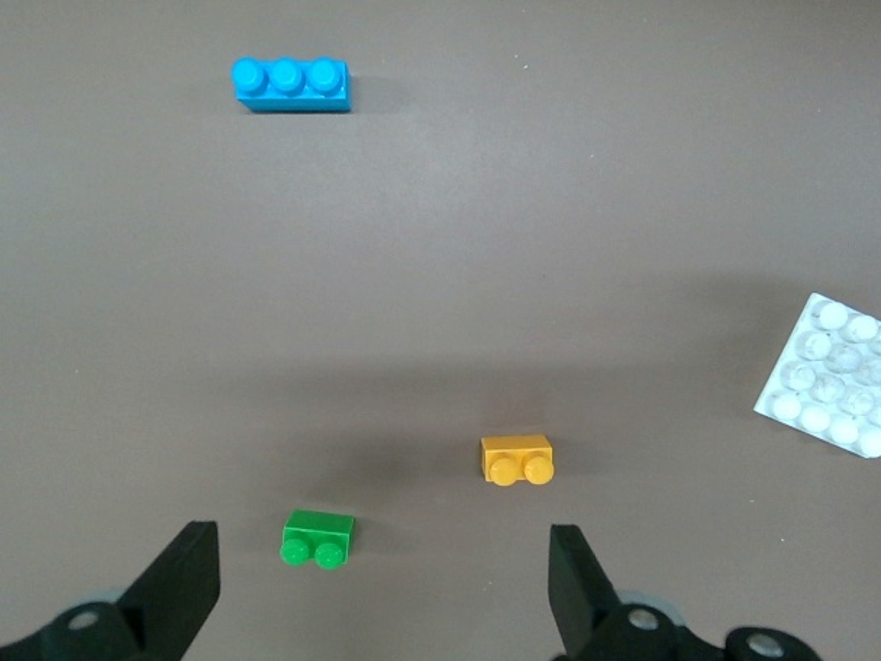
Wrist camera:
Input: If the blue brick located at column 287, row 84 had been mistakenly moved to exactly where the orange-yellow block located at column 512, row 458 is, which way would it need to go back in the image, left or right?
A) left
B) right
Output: A)
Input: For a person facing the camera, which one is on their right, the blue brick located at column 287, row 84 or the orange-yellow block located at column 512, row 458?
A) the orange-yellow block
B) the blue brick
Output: B)
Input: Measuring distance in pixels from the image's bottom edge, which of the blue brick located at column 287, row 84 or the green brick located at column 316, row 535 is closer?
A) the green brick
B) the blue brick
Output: A)
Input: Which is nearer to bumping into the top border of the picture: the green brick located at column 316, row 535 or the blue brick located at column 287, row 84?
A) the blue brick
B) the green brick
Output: A)
